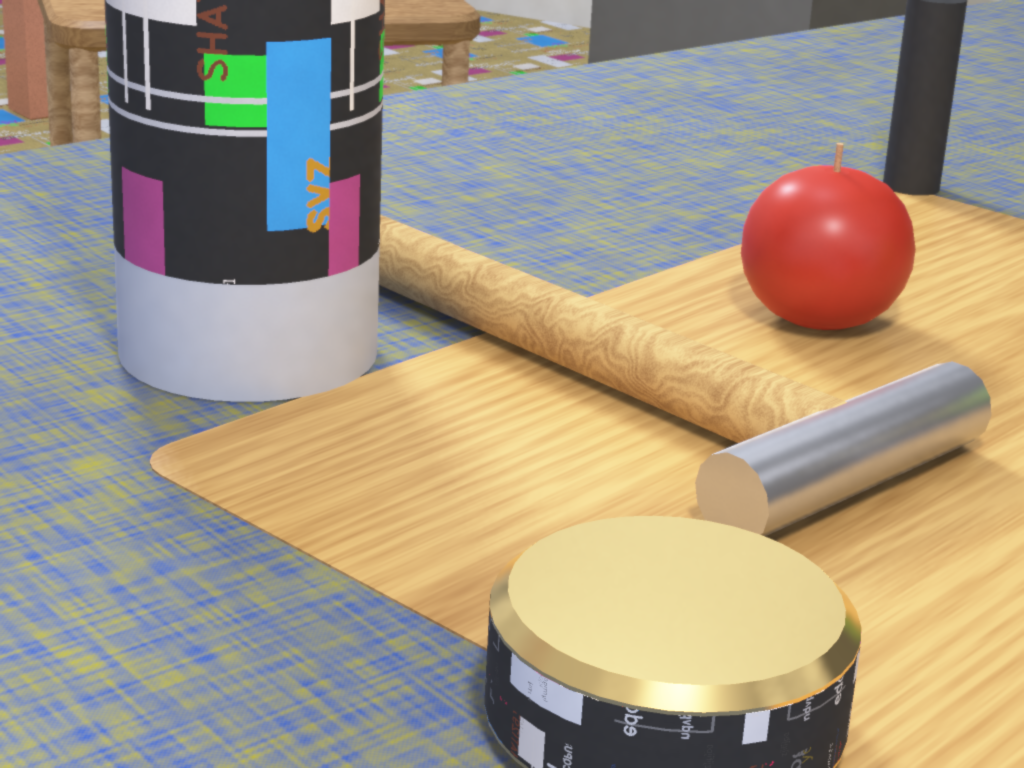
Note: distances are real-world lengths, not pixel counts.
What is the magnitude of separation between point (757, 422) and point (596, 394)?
0.231 feet

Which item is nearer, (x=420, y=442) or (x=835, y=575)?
(x=835, y=575)

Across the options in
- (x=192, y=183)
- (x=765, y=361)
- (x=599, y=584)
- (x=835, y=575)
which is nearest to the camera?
(x=599, y=584)

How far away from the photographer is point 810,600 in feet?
1.376

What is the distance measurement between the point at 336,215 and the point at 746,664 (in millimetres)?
244

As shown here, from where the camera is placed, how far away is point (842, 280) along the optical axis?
0.645 metres

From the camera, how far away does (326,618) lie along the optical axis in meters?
0.471

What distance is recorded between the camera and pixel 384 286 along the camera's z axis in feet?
2.247

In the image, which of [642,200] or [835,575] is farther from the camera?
[642,200]

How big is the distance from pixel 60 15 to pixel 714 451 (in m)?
1.376

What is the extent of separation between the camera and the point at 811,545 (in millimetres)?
520

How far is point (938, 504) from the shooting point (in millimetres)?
548

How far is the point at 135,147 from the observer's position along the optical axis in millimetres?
571

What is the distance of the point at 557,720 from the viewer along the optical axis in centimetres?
39.4

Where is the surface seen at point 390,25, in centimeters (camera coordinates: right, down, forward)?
(-12.3, -36.4, 186.3)

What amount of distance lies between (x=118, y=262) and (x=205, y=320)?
42 millimetres

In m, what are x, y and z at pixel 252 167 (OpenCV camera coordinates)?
(-0.079, -0.066, 0.561)
